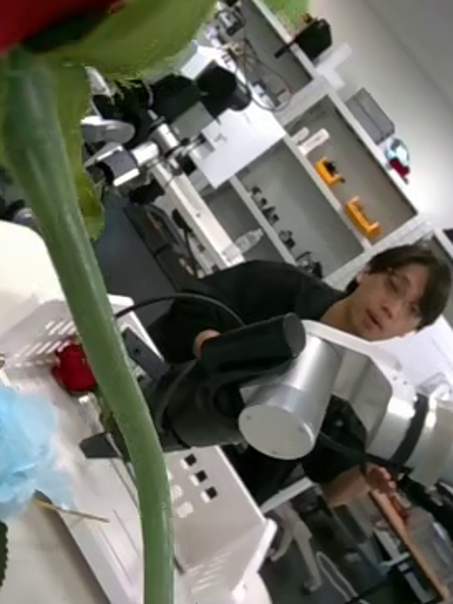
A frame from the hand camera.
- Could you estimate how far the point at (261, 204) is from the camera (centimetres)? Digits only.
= 589.7
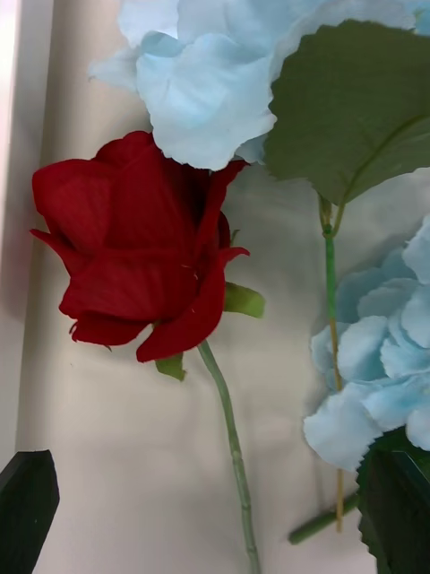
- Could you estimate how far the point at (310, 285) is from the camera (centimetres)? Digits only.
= 19.2
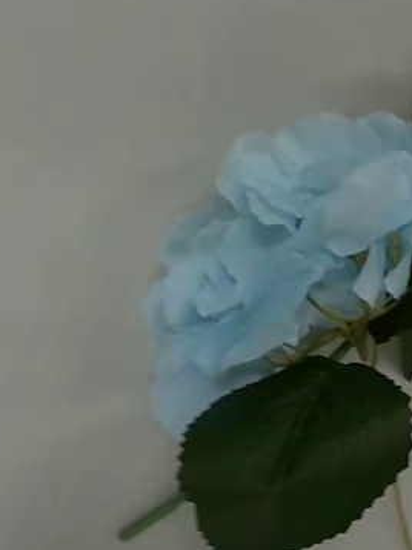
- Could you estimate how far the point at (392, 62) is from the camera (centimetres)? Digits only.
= 30.5
